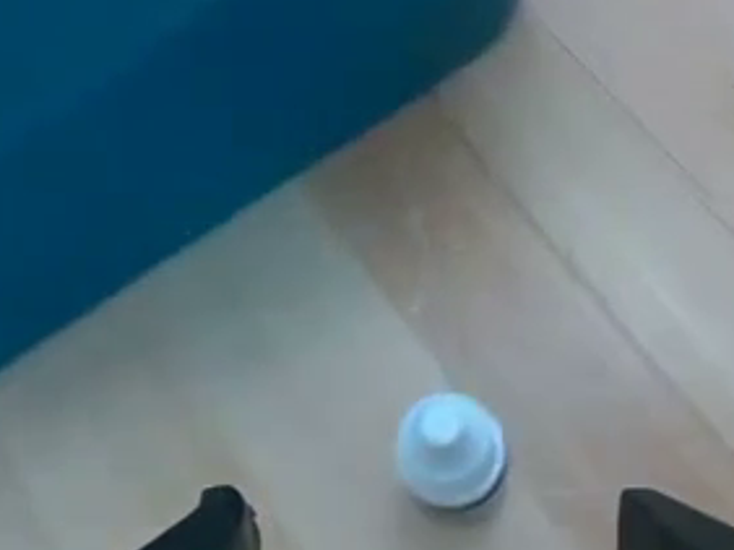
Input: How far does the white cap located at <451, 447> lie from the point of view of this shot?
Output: Approximately 13.5 centimeters.
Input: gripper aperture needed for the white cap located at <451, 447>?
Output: About 1.8 centimeters.
